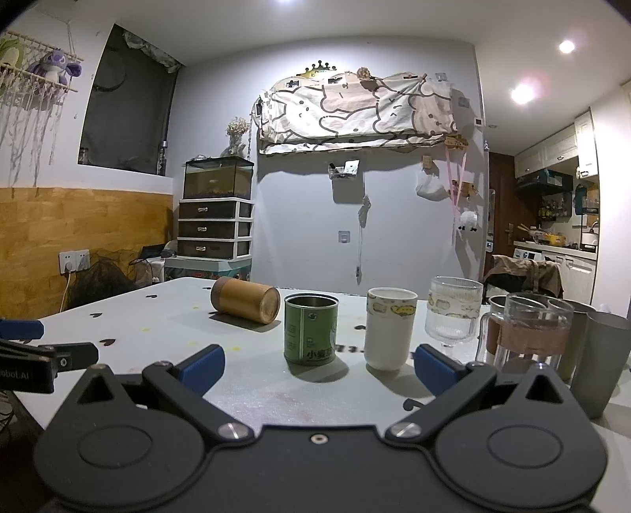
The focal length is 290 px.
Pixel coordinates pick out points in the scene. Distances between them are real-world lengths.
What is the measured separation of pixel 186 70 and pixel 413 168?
1537 mm

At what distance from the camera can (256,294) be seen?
50.1cm

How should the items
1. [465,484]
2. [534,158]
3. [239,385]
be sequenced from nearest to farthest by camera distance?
[465,484]
[239,385]
[534,158]

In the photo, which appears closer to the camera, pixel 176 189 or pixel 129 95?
pixel 129 95

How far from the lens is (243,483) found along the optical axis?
42mm

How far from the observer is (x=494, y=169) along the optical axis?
2855mm

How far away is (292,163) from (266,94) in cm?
42.8

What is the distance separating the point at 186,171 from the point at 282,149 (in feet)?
1.61

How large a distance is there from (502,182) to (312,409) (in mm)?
3557

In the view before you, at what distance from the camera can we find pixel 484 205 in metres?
1.17

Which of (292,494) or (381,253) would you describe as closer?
(292,494)

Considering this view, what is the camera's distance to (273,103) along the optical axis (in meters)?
1.29

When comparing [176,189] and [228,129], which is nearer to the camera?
[228,129]

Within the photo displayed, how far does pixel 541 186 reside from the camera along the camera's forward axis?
2.36 meters

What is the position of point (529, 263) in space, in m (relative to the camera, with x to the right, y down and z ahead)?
(0.969, -0.049, 1.125)

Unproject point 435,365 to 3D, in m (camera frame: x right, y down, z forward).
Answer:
(0.047, 0.038, 0.110)

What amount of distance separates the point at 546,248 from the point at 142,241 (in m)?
3.08

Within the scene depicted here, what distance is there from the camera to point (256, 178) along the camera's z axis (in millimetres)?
1397

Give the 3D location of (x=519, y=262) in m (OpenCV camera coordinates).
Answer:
(0.919, -0.053, 1.138)

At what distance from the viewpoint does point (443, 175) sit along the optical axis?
3.898ft

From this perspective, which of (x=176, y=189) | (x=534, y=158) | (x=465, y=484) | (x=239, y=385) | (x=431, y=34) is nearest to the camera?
(x=465, y=484)

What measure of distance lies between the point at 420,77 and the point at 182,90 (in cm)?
139.3

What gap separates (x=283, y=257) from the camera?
1.43m
